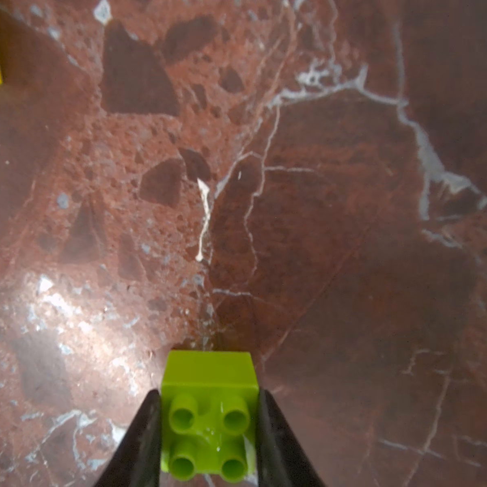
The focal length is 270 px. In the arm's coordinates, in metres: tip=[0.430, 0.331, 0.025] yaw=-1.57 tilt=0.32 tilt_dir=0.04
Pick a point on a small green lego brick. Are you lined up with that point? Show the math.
Small green lego brick: pixel (210, 379)
Where the gripper would land: (208, 401)
Gap right in the image ≈ 0.001 m
Gap up in the image ≈ 0.012 m
Image right, in the arm's axes = (cos(yaw), sin(yaw)) = (cos(-1.57), sin(-1.57)) = (0.001, -1.000)
Image up, in the arm's axes = (-sin(yaw), cos(yaw)) = (1.000, 0.001)
Move = gap right × image right + gap up × image up = 0.001 × (0.001, -1.000) + 0.012 × (1.000, 0.001) = (0.012, -0.001) m
Goal = tip + move = (0.430, 0.331) + (0.012, -0.001) = (0.442, 0.330) m
Distance to move = √(0.012² + (-0.001)²) = 0.012 m
Lined up (within 0.02 m)? 0.012 < 0.02, so yes
